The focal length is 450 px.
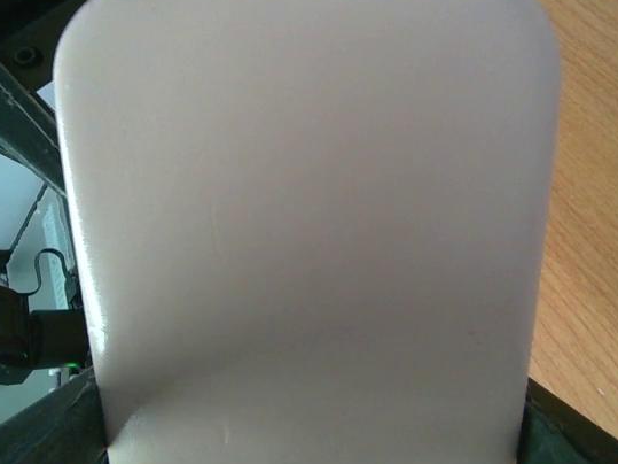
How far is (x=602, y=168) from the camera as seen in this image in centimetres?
20.6

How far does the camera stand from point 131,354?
0.070 meters

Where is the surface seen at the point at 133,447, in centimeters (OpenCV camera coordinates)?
(-2.9, 3.6, 7.5)

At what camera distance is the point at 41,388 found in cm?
60.2

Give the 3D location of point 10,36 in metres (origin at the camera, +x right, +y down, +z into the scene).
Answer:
(-0.079, -0.052, 0.115)

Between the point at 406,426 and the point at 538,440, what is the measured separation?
0.020 m

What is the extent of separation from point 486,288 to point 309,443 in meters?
0.037

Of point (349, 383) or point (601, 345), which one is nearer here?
point (349, 383)

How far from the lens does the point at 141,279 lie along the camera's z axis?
0.217 feet

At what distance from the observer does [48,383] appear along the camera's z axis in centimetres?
58.7

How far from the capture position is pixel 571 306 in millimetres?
209

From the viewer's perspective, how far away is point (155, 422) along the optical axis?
0.073 meters

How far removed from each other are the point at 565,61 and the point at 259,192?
0.224m

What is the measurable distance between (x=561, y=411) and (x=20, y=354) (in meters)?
0.480

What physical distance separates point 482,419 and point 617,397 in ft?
0.552

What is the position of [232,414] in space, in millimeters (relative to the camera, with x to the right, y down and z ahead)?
(-12, 29, 71)

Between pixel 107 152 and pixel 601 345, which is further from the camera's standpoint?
pixel 601 345

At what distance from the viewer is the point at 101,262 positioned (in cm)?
6.6

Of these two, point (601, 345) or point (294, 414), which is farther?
point (601, 345)

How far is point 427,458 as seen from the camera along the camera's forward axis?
0.237 feet

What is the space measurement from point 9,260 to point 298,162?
875mm
